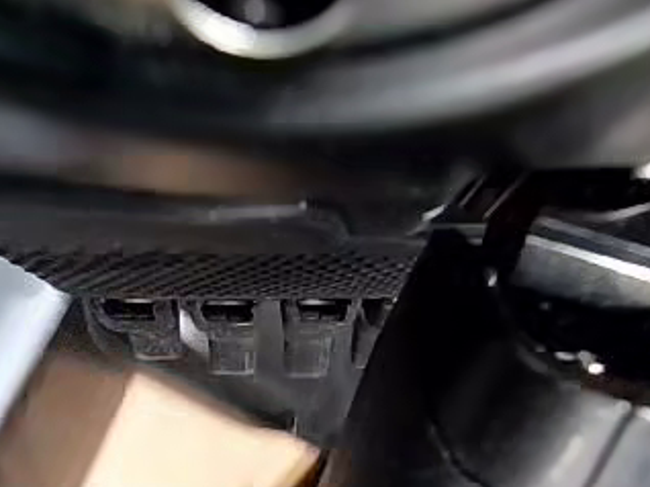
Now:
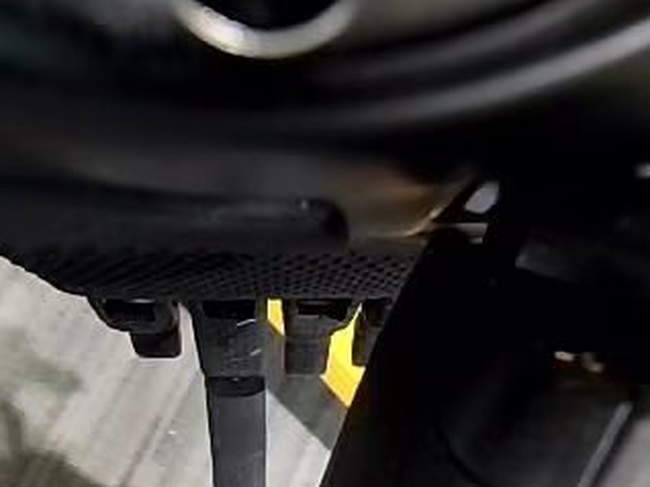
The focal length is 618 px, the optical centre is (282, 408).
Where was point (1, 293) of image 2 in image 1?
out of view
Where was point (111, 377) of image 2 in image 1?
hidden
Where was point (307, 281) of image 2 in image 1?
on the gripper
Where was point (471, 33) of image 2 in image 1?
on the gripper
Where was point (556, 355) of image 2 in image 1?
on the gripper
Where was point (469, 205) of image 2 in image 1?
on the gripper
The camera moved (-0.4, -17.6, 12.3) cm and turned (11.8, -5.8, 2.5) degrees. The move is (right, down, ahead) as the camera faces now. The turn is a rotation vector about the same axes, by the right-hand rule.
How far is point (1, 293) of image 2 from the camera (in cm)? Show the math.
Same point in image 1: out of view, so can't triangulate
Depth ≈ 56.2 cm
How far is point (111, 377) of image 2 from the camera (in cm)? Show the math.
Same point in image 1: hidden, so can't triangulate
Depth ≈ 63.8 cm
